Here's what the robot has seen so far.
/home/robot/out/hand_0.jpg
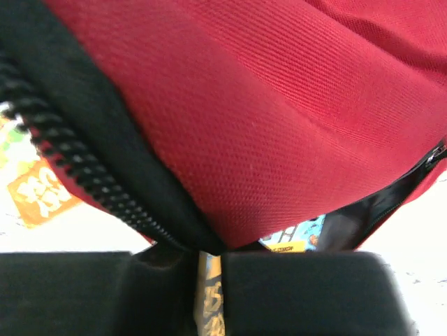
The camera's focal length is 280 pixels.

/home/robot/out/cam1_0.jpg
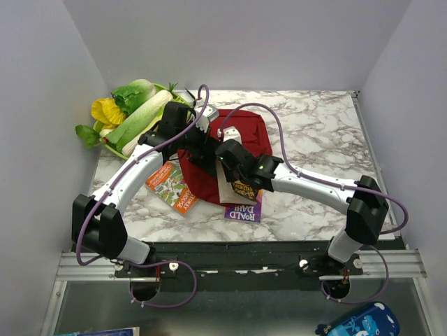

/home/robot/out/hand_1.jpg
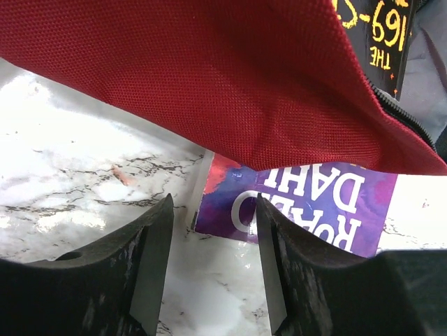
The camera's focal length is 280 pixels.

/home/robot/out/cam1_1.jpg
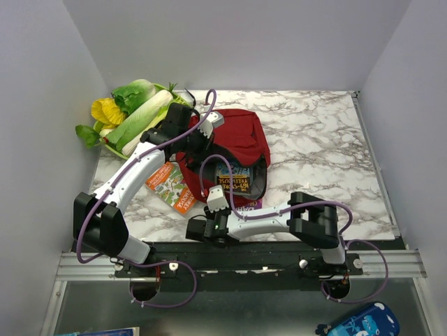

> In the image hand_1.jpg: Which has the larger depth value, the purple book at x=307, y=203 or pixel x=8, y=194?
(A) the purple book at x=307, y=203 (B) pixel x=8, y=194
(A) the purple book at x=307, y=203
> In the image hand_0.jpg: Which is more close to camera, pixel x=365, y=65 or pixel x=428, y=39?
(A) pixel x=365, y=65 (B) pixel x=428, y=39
(A) pixel x=365, y=65
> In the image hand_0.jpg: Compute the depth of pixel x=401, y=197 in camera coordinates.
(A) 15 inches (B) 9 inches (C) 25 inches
(B) 9 inches
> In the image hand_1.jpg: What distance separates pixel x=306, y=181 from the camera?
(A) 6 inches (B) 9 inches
(A) 6 inches
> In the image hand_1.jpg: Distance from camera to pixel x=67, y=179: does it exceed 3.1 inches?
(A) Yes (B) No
(A) Yes
